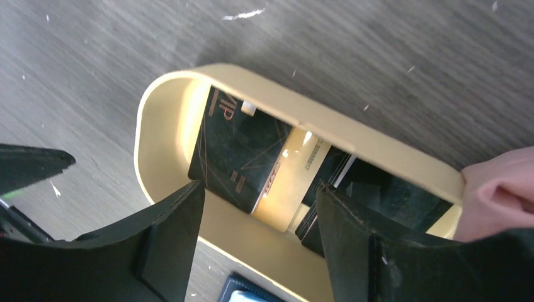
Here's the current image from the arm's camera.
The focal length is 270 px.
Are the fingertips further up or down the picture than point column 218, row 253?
up
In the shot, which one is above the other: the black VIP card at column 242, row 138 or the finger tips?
the black VIP card at column 242, row 138
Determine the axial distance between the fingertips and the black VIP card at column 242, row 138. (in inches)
1.2 inches
